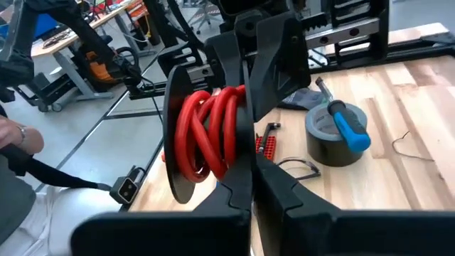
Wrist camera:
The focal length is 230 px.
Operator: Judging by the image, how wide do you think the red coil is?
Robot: 30mm
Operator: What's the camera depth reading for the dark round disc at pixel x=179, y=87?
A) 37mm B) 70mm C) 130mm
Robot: C) 130mm
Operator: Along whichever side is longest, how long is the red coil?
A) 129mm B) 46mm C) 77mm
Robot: B) 46mm
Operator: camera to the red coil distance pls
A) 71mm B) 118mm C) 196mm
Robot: B) 118mm
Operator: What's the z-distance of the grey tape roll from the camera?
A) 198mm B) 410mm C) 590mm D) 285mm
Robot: B) 410mm
